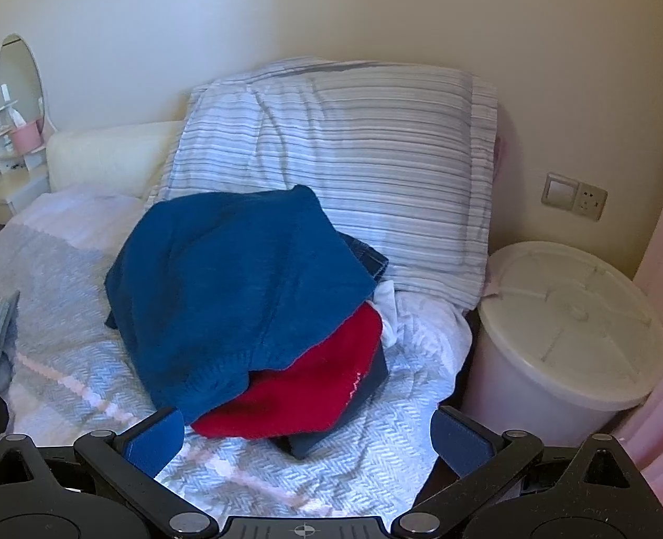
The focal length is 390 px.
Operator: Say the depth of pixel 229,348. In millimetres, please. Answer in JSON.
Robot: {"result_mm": 461}
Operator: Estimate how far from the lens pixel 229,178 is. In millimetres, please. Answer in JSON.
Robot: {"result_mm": 809}
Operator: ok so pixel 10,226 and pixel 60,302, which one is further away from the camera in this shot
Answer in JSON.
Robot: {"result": "pixel 10,226"}
